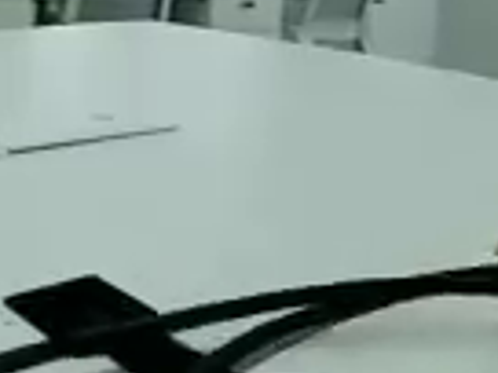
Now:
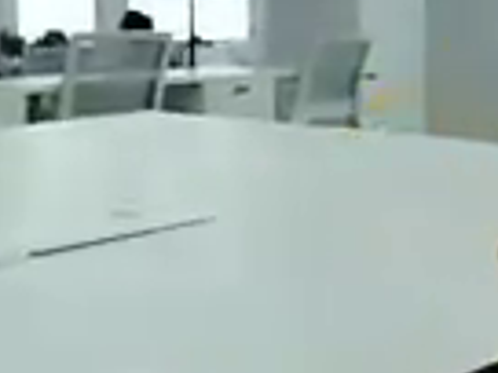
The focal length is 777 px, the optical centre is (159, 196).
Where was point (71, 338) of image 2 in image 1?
[31, 227]
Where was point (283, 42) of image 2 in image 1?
out of view
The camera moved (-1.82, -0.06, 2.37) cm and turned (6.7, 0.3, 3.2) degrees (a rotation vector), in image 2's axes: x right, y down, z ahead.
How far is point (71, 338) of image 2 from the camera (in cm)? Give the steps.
Same point in image 1: (31, 227)
Lens distortion: small
Without the rotation = (31, 227) rotated by (-6.7, -0.3, -3.2) degrees = (30, 326)
Disparity in x = 30 − 71 = -41 px
Pixels from centre = 30 − 159 = -129 px
Depth = (focal length × move right − pixels from centre × move ahead) / disparity = (777 × (-1.82) − (-129) × 2.37) / (-41) = (-1414.14 − (-305.73)) / (-41) = -1108.41 / (-41) = 27.0 cm
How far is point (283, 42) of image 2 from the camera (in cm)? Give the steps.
Same point in image 1: out of view, so can't triangulate
Depth ≈ 448.3 cm
